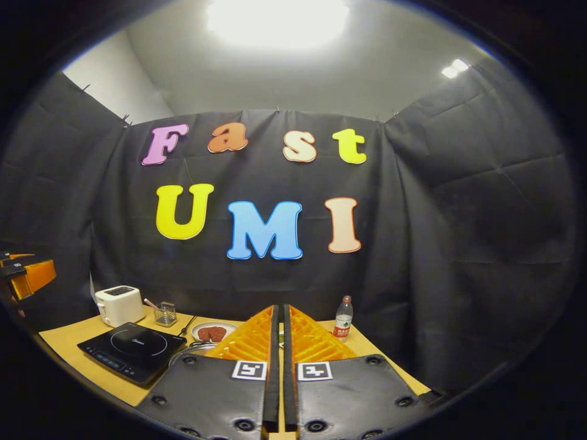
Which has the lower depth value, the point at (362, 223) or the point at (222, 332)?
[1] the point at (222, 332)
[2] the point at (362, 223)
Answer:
[1] the point at (222, 332)
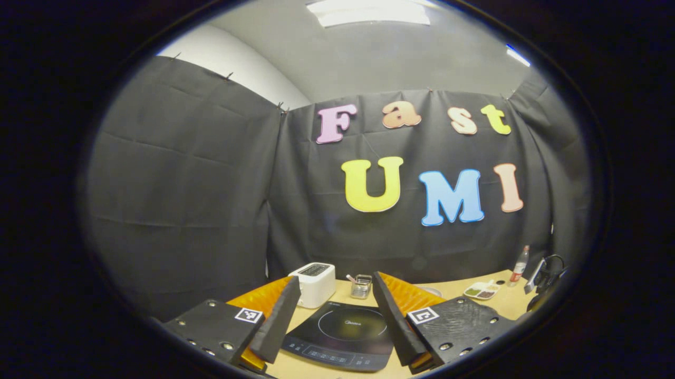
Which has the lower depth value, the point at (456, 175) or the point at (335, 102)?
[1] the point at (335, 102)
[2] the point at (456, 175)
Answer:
[2] the point at (456, 175)
